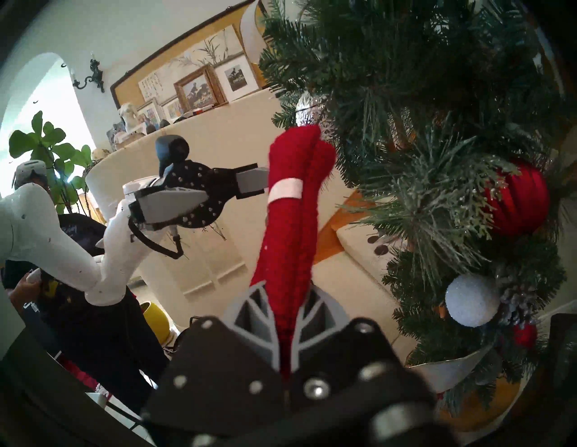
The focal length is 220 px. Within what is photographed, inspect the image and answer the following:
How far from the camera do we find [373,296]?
1.24 metres

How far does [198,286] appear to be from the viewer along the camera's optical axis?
1.56 metres

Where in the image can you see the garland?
[437,124]

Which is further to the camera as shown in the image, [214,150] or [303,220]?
[214,150]

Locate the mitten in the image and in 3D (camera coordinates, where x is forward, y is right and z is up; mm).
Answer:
(290,218), at (96, 3, 1)

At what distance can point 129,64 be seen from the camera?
1.53m

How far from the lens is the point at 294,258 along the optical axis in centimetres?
9.1

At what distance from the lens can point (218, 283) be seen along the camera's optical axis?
1609mm

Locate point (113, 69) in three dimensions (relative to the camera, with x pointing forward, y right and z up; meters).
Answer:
(1.545, -1.493, 1.326)

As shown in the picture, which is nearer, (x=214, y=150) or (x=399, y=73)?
(x=399, y=73)

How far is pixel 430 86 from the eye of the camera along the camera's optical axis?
0.625 ft

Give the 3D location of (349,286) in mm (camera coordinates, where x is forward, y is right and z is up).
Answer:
(1401, 424, -423)

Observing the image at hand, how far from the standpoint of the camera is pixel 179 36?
1.46 metres

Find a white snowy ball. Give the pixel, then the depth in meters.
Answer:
[471, 299], 0.223 meters

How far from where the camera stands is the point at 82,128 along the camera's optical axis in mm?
1782

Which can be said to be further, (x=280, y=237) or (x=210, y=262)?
(x=210, y=262)

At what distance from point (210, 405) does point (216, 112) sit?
160.0 centimetres

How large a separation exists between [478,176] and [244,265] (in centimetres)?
159.7

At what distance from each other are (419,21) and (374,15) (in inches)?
1.77

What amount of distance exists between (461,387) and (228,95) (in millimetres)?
1886
